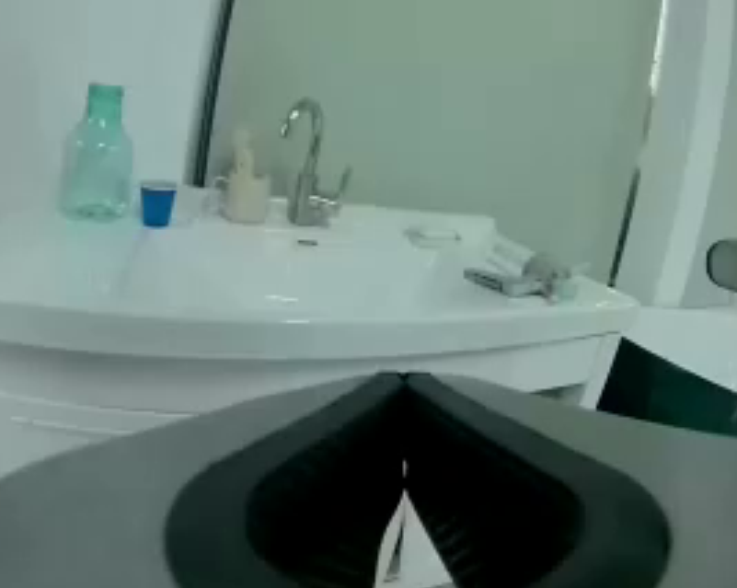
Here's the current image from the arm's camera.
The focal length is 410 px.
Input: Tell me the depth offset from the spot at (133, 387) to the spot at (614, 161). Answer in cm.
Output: around 83.8cm
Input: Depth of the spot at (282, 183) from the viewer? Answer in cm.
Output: around 100.3cm
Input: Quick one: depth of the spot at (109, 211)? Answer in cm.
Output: around 68.3cm
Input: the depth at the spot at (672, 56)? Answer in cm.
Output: around 115.1cm
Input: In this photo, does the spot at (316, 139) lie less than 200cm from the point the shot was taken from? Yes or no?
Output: yes
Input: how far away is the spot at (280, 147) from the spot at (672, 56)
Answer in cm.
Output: around 147.0cm
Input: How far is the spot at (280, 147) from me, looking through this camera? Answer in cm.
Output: around 96.4cm
